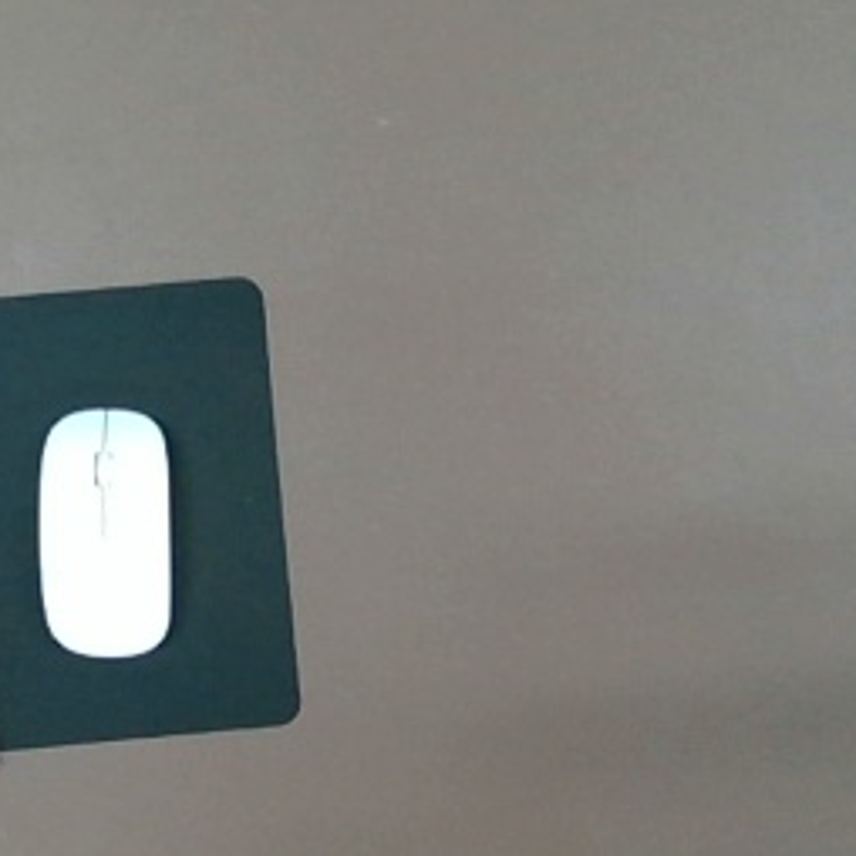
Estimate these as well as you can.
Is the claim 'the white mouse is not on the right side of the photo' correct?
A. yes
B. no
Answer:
A.
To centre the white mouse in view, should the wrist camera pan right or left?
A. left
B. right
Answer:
A.
